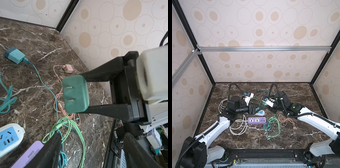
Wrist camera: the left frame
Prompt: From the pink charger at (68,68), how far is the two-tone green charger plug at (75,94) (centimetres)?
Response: 41.8 centimetres.

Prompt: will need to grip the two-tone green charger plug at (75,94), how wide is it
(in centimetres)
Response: 2.9 centimetres.

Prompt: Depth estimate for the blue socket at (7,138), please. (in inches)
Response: 8.1 inches.

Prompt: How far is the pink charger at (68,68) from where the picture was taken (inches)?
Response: 19.8 inches.

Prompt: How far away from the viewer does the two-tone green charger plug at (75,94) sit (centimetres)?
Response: 10.8 centimetres.

